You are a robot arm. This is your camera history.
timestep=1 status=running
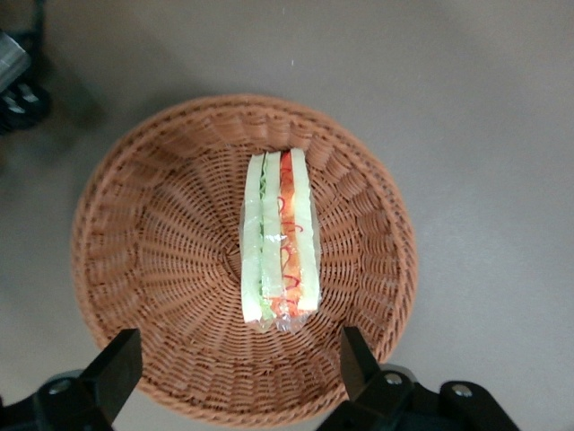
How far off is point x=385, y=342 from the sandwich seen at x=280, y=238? 136 mm.
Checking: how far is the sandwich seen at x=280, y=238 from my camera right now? 252 mm.
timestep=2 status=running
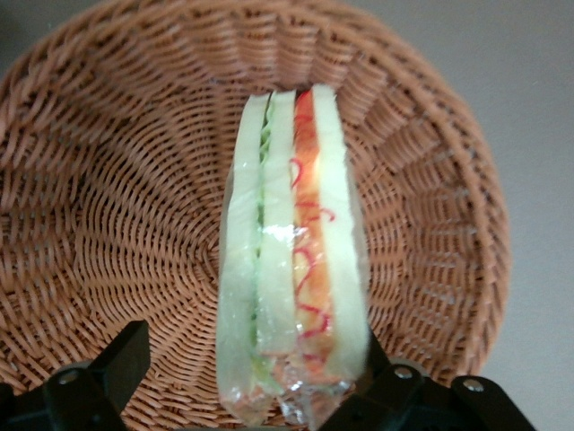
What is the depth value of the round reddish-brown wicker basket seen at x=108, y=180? 213 mm.
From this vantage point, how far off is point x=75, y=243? 223 mm.
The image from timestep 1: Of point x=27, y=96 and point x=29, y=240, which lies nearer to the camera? Point x=27, y=96.
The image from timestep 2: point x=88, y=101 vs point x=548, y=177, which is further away Point x=548, y=177.
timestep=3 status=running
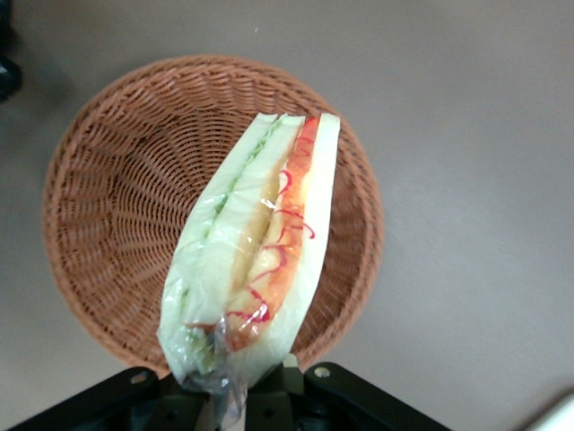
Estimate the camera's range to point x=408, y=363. 372 mm.
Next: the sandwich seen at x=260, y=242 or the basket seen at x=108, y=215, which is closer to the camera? The sandwich.
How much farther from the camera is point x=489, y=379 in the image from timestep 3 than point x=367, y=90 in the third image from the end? 56 mm.
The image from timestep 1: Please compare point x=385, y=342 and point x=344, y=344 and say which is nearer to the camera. Point x=344, y=344.
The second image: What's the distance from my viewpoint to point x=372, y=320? 228 mm.
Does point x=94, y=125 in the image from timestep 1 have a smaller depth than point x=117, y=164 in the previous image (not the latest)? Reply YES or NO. NO.
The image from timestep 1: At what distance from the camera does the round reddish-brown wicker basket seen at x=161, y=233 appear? 330 mm.
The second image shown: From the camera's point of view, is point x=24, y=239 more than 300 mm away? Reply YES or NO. NO.
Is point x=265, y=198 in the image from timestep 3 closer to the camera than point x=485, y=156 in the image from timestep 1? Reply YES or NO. YES.
